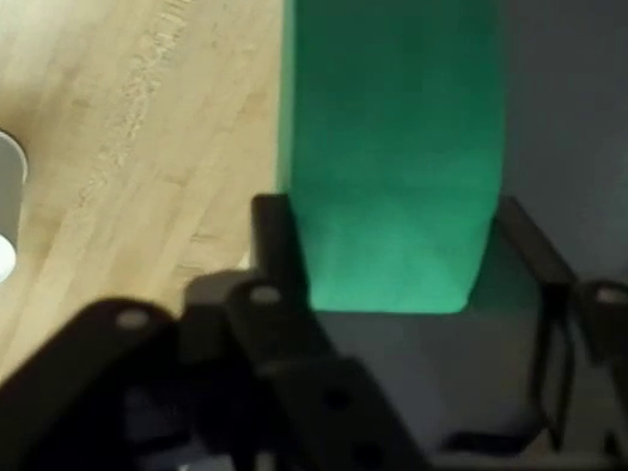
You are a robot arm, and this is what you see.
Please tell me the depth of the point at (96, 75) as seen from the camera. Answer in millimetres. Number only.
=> 600
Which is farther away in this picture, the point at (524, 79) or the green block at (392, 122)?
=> point at (524, 79)
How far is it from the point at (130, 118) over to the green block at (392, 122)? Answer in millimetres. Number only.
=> 506
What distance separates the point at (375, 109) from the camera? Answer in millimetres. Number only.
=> 157
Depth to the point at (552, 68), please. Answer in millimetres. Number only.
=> 2275
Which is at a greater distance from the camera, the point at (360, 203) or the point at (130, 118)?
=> point at (130, 118)
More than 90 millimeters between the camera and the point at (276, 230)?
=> yes
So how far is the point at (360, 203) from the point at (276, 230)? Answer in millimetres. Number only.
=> 17
